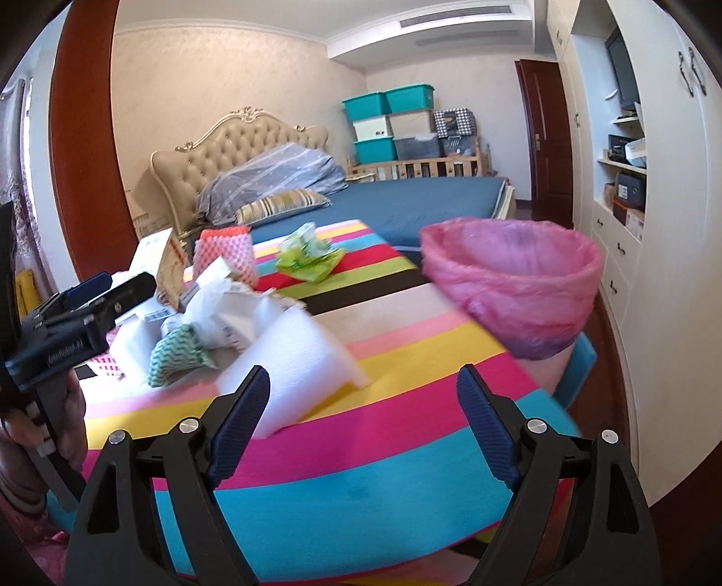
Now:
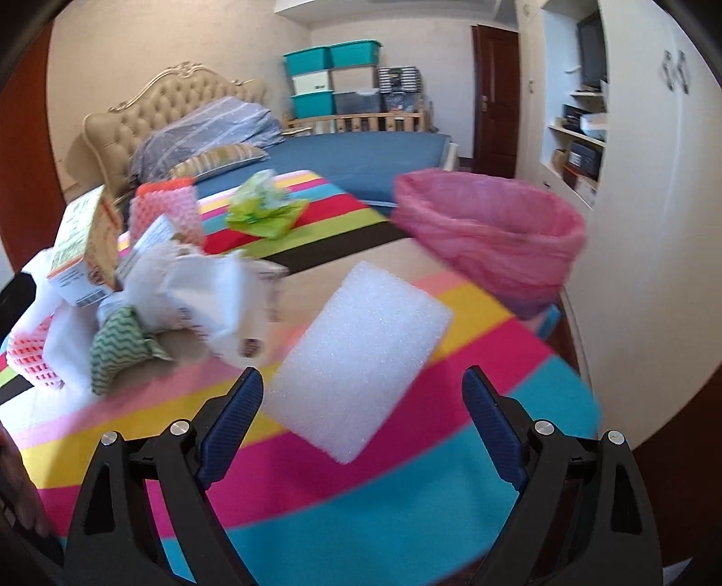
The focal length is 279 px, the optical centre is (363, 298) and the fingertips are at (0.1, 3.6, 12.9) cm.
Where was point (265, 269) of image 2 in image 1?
[286, 305]
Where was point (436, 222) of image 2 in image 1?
[448, 268]
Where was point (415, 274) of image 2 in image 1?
[423, 315]
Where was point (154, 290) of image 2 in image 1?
[207, 313]
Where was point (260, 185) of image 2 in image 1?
[302, 236]
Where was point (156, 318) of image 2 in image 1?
[208, 335]
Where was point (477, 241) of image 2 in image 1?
[482, 285]
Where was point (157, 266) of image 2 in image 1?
[211, 297]
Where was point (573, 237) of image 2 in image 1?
[582, 275]
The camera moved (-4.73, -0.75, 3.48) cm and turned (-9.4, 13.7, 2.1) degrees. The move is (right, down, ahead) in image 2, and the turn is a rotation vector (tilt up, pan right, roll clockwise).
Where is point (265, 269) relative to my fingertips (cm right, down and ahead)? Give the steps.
In image 1: (286, 305)
Lens distortion: small
Corrected for the turn = (286, 305) rotated by (9.4, -13.7, -2.1) degrees = (206, 262)
Disparity in x = 206 - 265 = -59 px
Pixels from centre = 206 - 363 = -157 px
Depth = (focal length × move right - pixels from centre × move ahead) / disparity = (279 × (-4.73) - (-157) × 3.48) / (-59) = (-1319.67 - (-546.36)) / (-59) = -773.31 / (-59) = 13.1 cm
Right of the camera ≈ -4.8 cm
Down from the camera ≈ -1.4 cm
From the fingertips = (right, down, depth) - fingertips = (-4.8, -1.4, 13.1) - (0.1, 3.6, 12.9) = (-4.9, -5.0, 0.2) cm
If I closed now, would that point be between the fingertips? no
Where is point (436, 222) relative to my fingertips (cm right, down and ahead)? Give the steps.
In image 1: (448, 268)
Lens distortion: small
Corrected for the turn = (448, 268) rotated by (9.4, -13.7, -2.1) degrees = (378, 221)
Disparity in x = 378 - 436 = -58 px
Pixels from centre = 378 - 363 = 15 px
Depth = (focal length × move right - pixels from centre × move ahead) / disparity = (279 × (-4.73) - 15 × 3.48) / (-58) = (-1319.67 - 52.2) / (-58) = -1371.87 / (-58) = 23.7 cm
Right of the camera ≈ 6.5 cm
Down from the camera ≈ -6.8 cm
From the fingertips = (right, down, depth) - fingertips = (6.5, -6.8, 23.7) - (0.1, 3.6, 12.9) = (6.4, -10.4, 10.8) cm
If I closed now, would that point be between the fingertips? no
